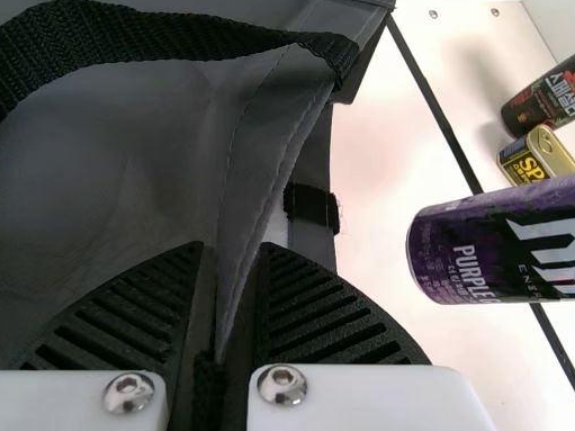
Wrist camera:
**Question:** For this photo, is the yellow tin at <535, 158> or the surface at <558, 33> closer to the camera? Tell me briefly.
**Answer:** The yellow tin at <535, 158> is nearer the lens.

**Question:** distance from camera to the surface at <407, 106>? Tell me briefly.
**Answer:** Maybe 51.0 cm.

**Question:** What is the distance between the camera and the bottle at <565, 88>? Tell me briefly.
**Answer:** Close to 51.0 cm.

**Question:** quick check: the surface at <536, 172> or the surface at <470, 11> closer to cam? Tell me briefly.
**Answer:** Pretty sure it's the surface at <536, 172>.

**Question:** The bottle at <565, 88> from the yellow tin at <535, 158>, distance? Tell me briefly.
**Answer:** The distance is about 8.5 cm.

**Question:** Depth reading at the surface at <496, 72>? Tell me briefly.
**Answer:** Around 61.0 cm.

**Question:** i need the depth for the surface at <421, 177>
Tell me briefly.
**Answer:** Maybe 48.0 cm.

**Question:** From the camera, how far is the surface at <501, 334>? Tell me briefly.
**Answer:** Estimated at 45.3 cm.

